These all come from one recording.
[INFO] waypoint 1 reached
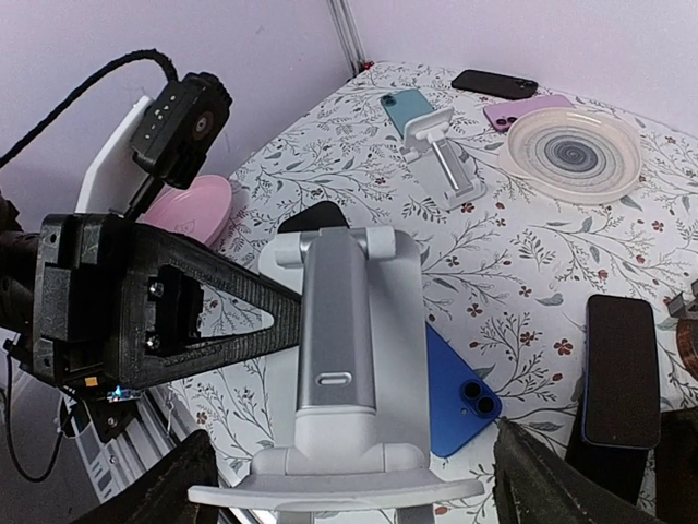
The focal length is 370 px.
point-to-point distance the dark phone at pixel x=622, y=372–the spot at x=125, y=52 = 74cm
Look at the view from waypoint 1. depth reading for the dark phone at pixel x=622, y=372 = 24cm
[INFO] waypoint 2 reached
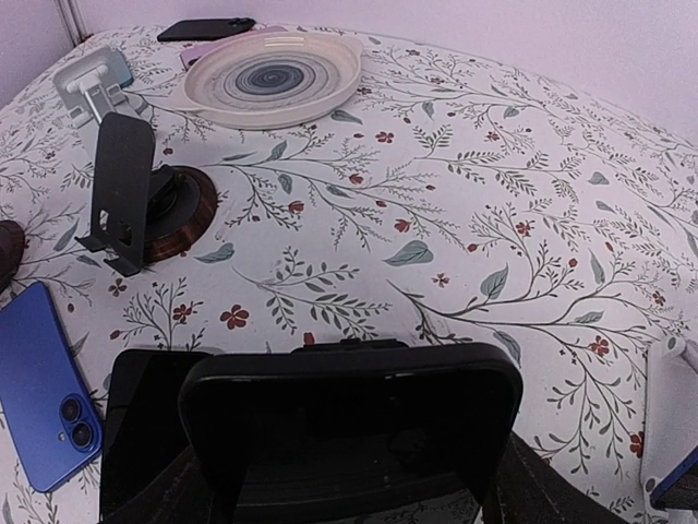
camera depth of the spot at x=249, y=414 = 6cm
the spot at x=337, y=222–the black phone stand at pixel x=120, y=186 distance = 15cm
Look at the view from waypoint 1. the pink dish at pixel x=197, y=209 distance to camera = 57cm
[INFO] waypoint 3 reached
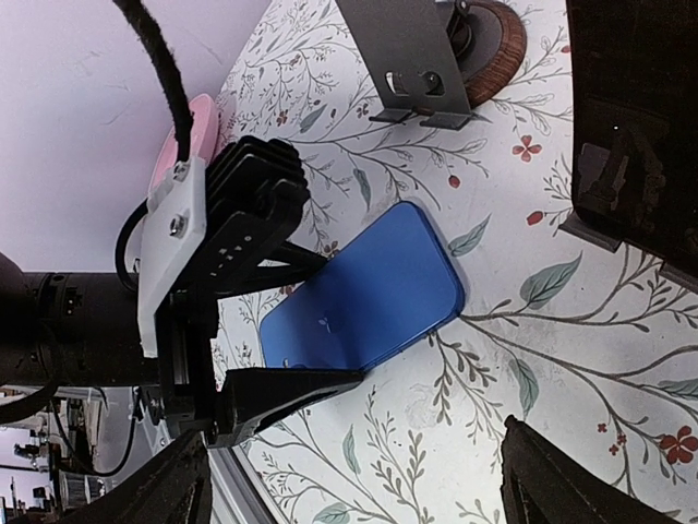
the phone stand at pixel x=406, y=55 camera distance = 18cm
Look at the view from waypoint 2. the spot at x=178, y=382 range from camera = 18cm
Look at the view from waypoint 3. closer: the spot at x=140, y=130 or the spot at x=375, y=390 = the spot at x=375, y=390
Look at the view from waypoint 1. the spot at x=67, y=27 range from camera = 36cm
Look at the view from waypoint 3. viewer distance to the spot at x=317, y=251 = 25cm
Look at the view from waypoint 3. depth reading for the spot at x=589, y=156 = 10cm
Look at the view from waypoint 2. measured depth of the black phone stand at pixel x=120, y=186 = 21cm
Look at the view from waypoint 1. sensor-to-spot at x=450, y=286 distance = 36cm
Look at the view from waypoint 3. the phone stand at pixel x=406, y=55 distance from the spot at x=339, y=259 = 12cm
